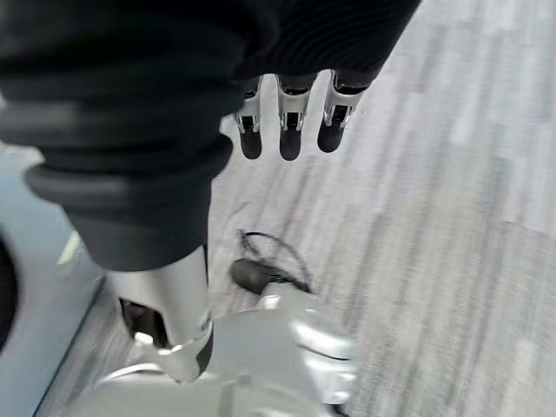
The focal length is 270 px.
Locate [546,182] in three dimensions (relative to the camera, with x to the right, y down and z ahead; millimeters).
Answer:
(628, -86, 605)

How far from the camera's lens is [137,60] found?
4.6 centimetres

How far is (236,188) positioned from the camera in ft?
2.21

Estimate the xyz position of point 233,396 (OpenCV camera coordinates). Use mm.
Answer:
(-20, 112, 176)

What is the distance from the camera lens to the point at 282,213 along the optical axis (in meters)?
0.65

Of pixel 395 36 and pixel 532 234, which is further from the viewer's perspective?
pixel 532 234

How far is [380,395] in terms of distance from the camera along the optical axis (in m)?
0.56

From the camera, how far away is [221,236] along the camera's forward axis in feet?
2.15

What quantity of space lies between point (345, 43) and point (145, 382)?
0.20 meters

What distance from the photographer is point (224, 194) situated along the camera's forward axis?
26.57 inches

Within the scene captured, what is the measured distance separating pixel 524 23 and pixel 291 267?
0.86m

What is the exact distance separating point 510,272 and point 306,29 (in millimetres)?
732

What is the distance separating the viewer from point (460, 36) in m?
0.69

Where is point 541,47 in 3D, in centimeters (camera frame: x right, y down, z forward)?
(69.5, -43.7, 66.9)

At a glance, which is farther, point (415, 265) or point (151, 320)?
point (415, 265)

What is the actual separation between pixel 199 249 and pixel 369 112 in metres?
0.71

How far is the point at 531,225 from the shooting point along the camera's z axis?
1.938ft

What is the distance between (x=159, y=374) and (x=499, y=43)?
989 millimetres

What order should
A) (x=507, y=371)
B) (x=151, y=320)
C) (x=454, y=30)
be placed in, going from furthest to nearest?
(x=454, y=30) → (x=507, y=371) → (x=151, y=320)

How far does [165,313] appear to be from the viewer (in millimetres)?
75

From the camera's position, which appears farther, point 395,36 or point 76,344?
point 76,344

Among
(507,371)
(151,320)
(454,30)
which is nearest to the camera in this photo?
(151,320)

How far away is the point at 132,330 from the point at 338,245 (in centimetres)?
58.1
